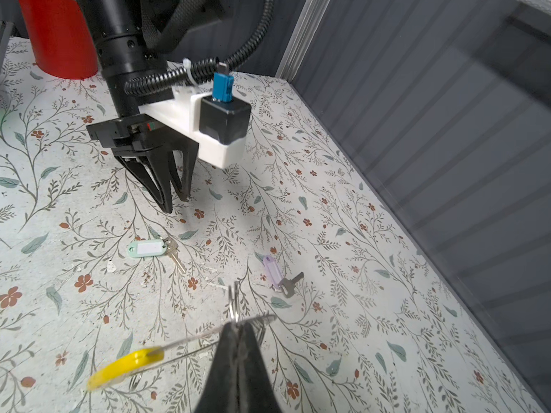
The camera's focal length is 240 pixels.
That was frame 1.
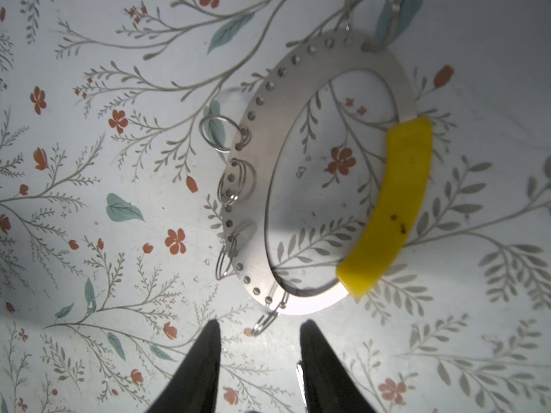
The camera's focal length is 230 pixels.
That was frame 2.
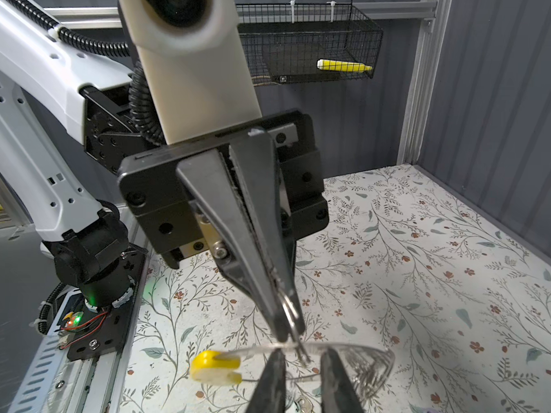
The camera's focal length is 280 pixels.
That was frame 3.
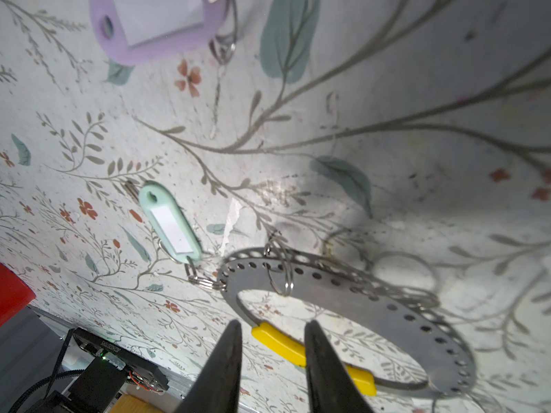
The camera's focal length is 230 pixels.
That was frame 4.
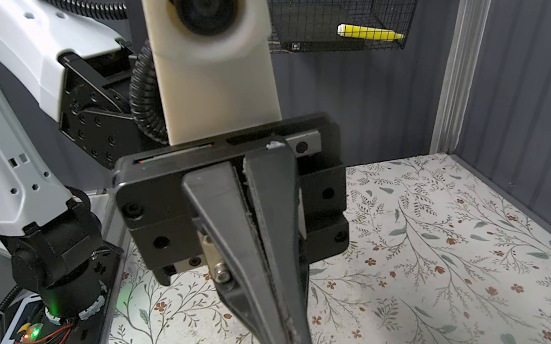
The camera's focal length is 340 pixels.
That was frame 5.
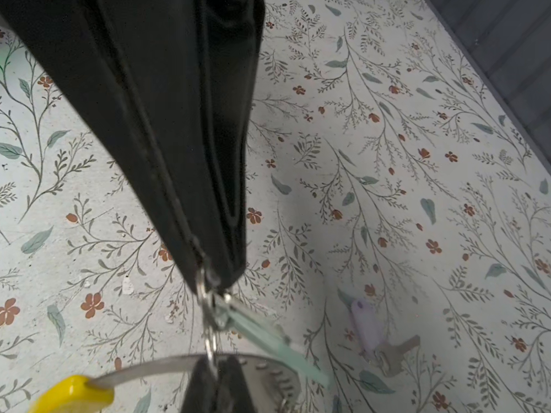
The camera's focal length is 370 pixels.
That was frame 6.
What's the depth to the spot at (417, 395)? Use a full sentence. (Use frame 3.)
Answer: The z-distance from the camera to the spot at (417, 395) is 0.317 m.
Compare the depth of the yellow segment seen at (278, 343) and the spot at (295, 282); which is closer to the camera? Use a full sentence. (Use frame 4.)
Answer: From the camera's viewpoint, the closer of the yellow segment seen at (278, 343) and the spot at (295, 282) is the spot at (295, 282).
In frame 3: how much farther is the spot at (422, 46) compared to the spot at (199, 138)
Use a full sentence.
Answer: The spot at (422, 46) is farther from the camera than the spot at (199, 138) by 0.525 m.
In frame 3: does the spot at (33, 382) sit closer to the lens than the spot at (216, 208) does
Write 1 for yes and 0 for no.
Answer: 0
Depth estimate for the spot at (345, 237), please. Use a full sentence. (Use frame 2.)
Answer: The camera depth at the spot at (345, 237) is 0.120 m.
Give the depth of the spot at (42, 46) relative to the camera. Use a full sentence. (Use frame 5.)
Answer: The spot at (42, 46) is at a depth of 0.259 m.
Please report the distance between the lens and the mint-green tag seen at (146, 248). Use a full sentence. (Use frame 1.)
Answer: The depth of the mint-green tag seen at (146, 248) is 0.292 m.
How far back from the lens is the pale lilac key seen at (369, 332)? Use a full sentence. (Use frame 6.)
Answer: The camera is separated from the pale lilac key seen at (369, 332) by 0.360 m.
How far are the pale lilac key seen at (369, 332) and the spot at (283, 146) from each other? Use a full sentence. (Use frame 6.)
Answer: As the crow flies, the pale lilac key seen at (369, 332) to the spot at (283, 146) is 0.202 m.
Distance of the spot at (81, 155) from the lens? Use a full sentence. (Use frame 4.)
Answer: The camera depth at the spot at (81, 155) is 0.125 m.
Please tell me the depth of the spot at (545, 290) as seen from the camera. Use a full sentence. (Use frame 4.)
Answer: The range from the camera to the spot at (545, 290) is 0.074 m.
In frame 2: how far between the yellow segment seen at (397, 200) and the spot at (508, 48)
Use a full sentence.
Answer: The real-world distance between the yellow segment seen at (397, 200) and the spot at (508, 48) is approximately 0.067 m.
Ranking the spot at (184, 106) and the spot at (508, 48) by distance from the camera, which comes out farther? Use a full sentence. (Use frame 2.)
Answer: Out of the spot at (184, 106) and the spot at (508, 48), the one further from the camera is the spot at (184, 106).
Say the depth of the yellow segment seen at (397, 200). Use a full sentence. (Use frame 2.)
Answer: The depth of the yellow segment seen at (397, 200) is 0.108 m.
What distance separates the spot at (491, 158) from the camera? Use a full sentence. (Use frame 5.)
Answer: In camera coordinates, the spot at (491, 158) has a depth of 0.719 m.
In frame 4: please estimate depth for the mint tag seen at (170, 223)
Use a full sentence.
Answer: From the lens, the mint tag seen at (170, 223) is about 0.123 m away.
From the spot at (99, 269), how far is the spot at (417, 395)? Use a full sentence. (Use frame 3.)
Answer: The vector from the spot at (99, 269) to the spot at (417, 395) has a length of 0.453 m.
